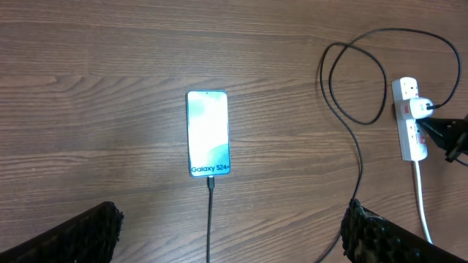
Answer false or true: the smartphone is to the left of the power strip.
True.
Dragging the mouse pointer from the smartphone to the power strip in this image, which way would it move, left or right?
Right.
